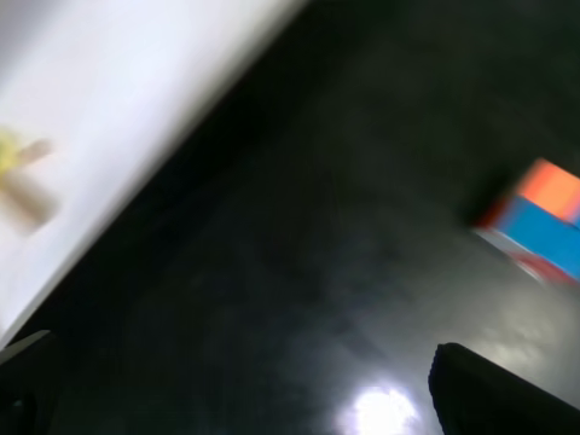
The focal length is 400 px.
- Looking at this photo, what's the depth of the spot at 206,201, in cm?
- Close to 33.0 centimeters.
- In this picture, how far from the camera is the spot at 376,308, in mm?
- The spot at 376,308 sits about 299 millimeters away.
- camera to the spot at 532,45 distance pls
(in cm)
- Roughly 29.0 centimeters from the viewpoint.
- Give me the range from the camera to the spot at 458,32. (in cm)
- Roughly 29.9 centimeters.
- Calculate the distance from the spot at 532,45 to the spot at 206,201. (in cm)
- That's roughly 26.3 centimeters.
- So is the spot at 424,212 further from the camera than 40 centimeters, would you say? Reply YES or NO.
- NO
